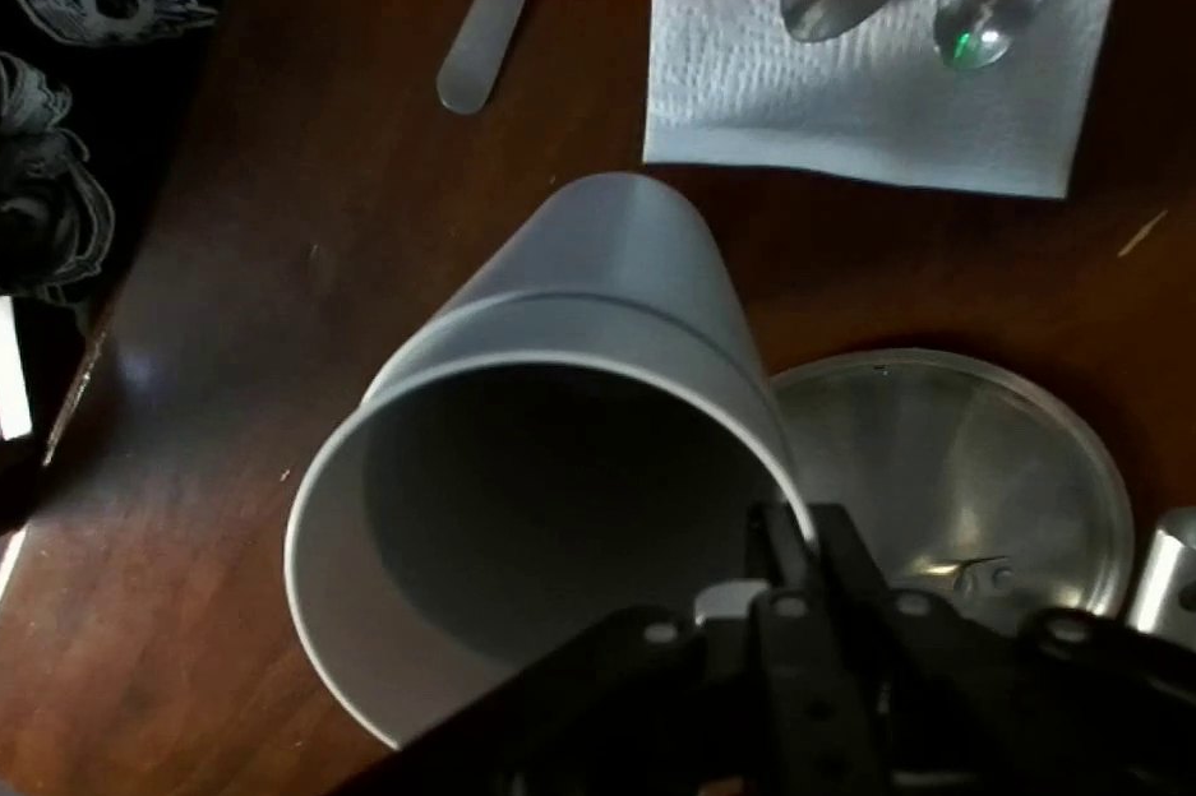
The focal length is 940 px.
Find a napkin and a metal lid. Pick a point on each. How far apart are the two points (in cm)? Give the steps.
Napkin: at (850, 106), depth ~ 31.3 cm
Metal lid: at (964, 466), depth ~ 36.9 cm
Offset across the image ~ 13.4 cm
Depth offset = 36.9 - 31.3 = 5.6 cm
Total distance = sqrt(offset across the image**2 + depth offset**2) = sqrt(13.4**2 + 5.6**2) = 14.5 cm
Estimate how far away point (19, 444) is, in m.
0.48
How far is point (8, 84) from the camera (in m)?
0.32
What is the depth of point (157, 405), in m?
0.42
